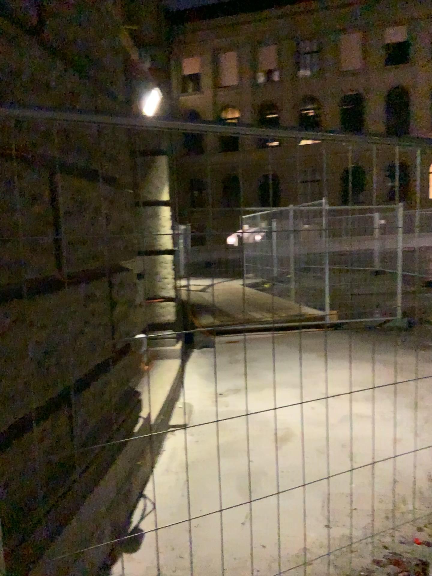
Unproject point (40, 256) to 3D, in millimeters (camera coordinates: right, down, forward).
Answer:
(-708, -102, 1947)

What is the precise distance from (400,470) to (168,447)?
61.0 inches

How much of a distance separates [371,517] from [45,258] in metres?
2.23

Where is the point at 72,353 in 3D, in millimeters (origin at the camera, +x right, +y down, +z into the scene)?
(-633, 317, 2125)

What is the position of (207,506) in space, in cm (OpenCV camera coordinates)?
(-5, 130, 279)

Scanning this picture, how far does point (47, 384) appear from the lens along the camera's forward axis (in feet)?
6.20

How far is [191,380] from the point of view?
4.37 metres

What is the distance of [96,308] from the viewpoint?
2465mm

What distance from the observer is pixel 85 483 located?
207 centimetres

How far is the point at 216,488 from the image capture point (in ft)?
9.72

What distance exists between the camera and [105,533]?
7.10 ft

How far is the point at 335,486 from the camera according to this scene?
2.98m

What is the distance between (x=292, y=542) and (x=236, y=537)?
0.96 ft

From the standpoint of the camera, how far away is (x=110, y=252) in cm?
268

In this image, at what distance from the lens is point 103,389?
2428 mm

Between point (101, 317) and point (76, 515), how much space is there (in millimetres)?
938
